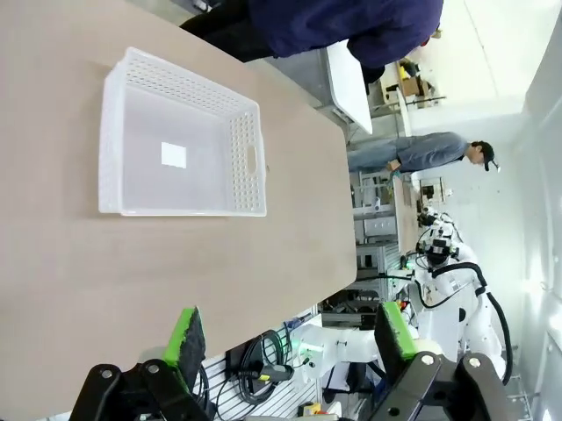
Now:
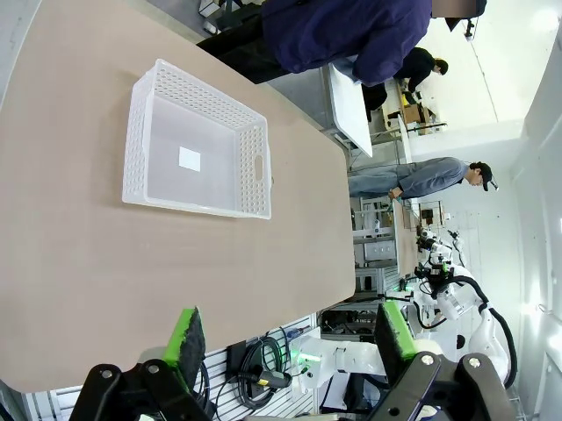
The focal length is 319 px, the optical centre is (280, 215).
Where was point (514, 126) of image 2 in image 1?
[515, 101]
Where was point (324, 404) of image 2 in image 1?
[327, 386]
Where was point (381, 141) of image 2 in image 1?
[380, 114]
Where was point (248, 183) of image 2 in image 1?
[240, 176]
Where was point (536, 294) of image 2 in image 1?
[538, 271]
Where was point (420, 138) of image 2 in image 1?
[419, 111]
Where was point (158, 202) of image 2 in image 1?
[136, 213]
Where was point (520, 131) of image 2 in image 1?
[521, 106]
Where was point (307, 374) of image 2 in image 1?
[309, 364]
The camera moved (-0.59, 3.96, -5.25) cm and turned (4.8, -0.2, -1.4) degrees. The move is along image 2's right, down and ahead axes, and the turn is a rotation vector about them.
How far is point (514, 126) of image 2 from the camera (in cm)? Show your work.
Same point in image 1: (515, 101)
Lens distortion: too large to triangulate
Estimated depth ≈ 310.8 cm
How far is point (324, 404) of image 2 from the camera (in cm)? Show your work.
Same point in image 1: (327, 386)
Lens distortion: too large to triangulate
Estimated depth ≈ 180.8 cm
